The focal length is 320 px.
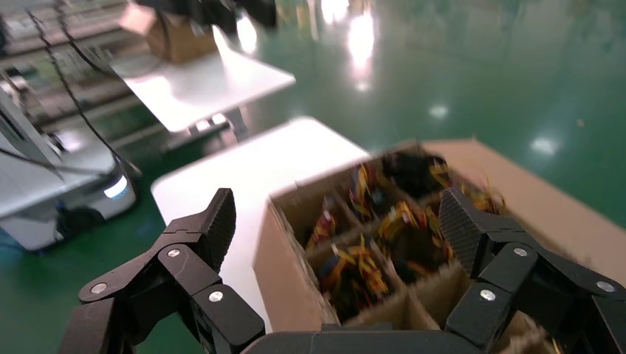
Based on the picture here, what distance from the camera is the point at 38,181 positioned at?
1.29m

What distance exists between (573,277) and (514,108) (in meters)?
2.21

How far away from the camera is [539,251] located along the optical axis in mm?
100

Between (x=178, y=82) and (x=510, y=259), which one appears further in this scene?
(x=178, y=82)

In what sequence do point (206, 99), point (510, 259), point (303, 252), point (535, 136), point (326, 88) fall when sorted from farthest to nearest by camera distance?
point (326, 88), point (535, 136), point (206, 99), point (303, 252), point (510, 259)

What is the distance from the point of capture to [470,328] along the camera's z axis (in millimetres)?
69

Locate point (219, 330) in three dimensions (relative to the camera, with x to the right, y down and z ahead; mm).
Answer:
(-21, 34, 72)

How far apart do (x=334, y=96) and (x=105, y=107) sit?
4.543ft

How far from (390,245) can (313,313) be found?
13.7cm

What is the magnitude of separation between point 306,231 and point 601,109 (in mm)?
2175

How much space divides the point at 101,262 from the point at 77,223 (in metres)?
0.22

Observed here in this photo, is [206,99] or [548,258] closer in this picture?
[548,258]

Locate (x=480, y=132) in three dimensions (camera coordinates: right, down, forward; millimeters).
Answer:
(917, -267, 1780)

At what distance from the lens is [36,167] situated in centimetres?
125.8

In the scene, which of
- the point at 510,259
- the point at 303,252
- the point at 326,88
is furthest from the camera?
the point at 326,88

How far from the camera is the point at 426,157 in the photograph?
43.8 centimetres

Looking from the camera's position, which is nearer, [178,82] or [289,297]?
[289,297]

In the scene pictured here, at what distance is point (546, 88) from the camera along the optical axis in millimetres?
2058

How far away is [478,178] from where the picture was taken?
1.507 ft

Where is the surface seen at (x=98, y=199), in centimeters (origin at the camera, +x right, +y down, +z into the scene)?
(-97.6, 8.6, 143.9)

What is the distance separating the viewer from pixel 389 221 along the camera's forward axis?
40.2 cm

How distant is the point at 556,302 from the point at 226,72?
4.843 ft

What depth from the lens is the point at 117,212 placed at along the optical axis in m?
1.53
